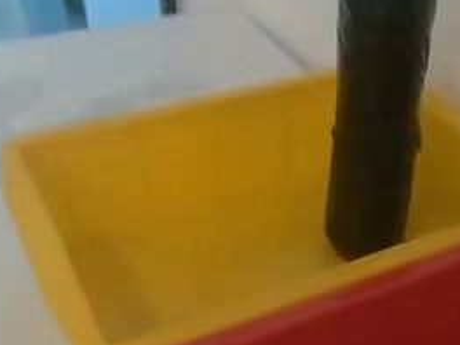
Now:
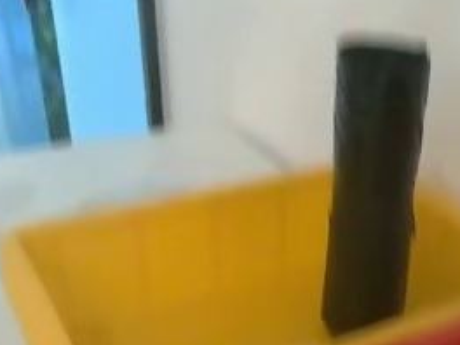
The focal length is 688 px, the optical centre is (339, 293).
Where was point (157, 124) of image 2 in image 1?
[169, 8]
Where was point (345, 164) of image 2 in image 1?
[349, 80]
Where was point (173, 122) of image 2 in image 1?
[185, 7]
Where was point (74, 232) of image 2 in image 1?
[75, 143]
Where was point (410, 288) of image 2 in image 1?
[413, 208]
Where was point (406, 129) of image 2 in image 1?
[413, 45]
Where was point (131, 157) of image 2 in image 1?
[139, 49]
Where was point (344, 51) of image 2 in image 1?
out of view
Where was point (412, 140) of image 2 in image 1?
[418, 56]
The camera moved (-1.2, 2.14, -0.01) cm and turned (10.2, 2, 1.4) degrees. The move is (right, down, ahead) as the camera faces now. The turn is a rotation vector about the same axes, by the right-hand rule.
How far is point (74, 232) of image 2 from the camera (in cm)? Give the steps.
Same point in image 1: (75, 143)
Lens distortion: small
Corrected for the turn = (75, 143) rotated by (-10.2, -2, -1.4) degrees = (51, 273)
Shift in y = 273 - 232 = 41 px
Pixels from centre = 273 - 293 = -20 px
Depth = (focal length * move down - pixels from centre * move ahead) / shift = (688 * 2.14 - (-20) * (-0.01)) / 41 = (1472.32 - 0.2) / 41 = 1472.12 / 41 = 35.9 cm
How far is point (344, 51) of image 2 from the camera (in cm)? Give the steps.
Same point in image 1: out of view, so can't triangulate
Estimated depth ~ 31.8 cm
